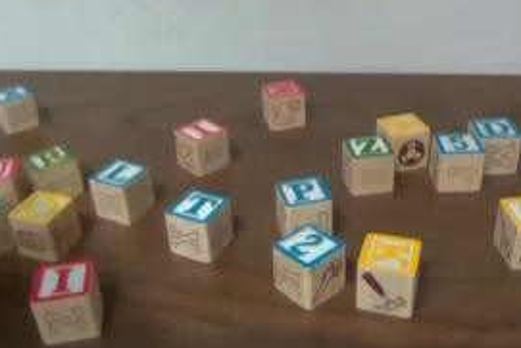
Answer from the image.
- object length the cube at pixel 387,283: 4.1 cm
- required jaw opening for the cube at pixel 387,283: 2.9 cm
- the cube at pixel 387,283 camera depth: 32.4 cm
